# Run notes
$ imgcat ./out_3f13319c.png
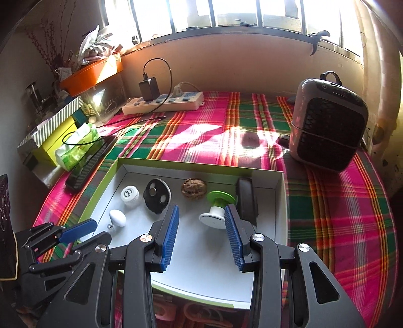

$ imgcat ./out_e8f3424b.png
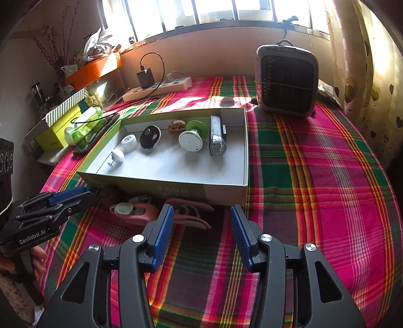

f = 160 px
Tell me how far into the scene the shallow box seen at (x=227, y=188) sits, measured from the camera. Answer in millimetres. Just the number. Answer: 126
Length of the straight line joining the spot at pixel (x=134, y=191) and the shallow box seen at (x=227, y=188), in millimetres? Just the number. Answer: 109
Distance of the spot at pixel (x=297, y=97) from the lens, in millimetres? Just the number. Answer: 203
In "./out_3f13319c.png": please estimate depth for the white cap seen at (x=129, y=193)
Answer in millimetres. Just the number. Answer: 192
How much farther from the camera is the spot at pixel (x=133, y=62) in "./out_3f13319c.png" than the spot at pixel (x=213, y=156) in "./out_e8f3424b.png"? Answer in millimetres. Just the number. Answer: 244
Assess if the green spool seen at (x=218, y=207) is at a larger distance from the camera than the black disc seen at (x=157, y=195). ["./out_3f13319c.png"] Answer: No.
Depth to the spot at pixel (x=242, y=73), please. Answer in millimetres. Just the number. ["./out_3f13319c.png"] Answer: 399
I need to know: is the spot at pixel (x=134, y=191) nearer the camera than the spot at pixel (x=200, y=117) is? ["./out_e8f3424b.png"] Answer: Yes.
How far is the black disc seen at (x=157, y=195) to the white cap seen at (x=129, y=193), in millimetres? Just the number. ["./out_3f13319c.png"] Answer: 41
